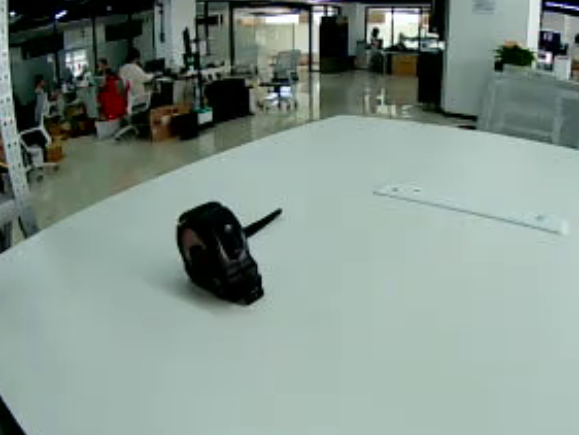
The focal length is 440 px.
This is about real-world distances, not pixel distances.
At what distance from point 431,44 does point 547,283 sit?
19.723 feet

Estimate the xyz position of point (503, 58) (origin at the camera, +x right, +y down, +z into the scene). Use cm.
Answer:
(176.5, -144.4, 328.4)

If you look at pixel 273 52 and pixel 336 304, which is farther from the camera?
pixel 273 52

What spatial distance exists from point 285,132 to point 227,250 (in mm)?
778

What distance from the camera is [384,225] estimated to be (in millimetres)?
567

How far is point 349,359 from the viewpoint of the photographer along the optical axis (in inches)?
13.14

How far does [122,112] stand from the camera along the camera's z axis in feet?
15.965

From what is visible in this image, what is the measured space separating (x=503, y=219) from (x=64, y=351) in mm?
573

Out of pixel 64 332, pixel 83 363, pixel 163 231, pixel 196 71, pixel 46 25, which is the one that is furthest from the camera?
pixel 46 25

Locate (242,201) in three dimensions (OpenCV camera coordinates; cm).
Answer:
(-7.6, -2.7, 69.2)

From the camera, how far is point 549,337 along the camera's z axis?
0.326 m

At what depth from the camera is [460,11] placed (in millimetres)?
4959

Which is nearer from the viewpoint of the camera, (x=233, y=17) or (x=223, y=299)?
(x=223, y=299)

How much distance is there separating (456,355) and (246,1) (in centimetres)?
646.3

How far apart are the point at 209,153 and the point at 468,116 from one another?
11.010ft

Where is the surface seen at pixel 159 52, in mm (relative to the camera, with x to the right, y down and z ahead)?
(-1962, -2413, 5888)

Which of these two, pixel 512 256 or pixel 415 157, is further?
pixel 415 157

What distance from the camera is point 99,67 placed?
5.672 metres

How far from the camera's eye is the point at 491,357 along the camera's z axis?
12.35 inches

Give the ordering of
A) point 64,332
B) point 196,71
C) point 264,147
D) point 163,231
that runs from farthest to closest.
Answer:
1. point 196,71
2. point 264,147
3. point 163,231
4. point 64,332

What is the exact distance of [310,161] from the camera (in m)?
0.883

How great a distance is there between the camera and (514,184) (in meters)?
0.706

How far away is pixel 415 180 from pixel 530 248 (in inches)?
11.02
